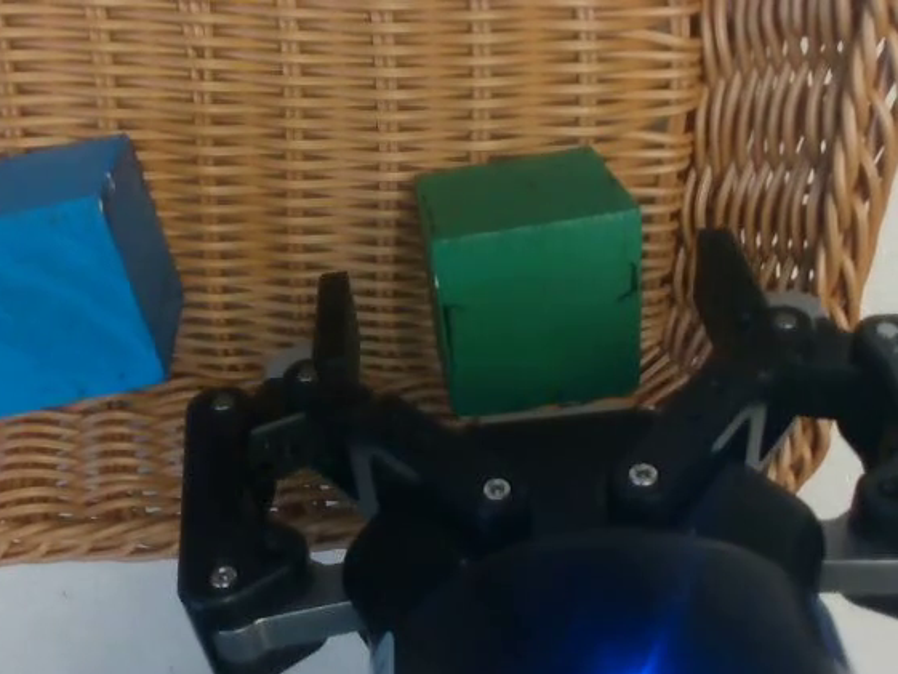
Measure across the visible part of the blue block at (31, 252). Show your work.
Actual span ≈ 6.6 cm
Edge pixels: (6, 157), (71, 403)
Apparent span = √((71 - 6)² + (403 - 157)²) = 254 px
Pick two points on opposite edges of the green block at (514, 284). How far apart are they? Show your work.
Actual span ≈ 5.0 cm
Edge pixels: (435, 296), (640, 267)
Apparent span = √((640 - 435)² + (296 - 267)²) = 207 px
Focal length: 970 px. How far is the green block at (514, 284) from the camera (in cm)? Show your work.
Depth = focal length × actual span / apparent span = 970 × 5.0 / 207 = 23.4 cm
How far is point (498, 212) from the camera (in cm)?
24.2
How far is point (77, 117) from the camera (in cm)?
26.1
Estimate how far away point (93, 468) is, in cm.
28.0
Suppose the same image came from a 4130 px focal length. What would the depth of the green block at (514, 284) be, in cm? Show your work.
Depth = focal length × actual span / apparent span = 4130 × 5.0 / 207 = 99.8 cm
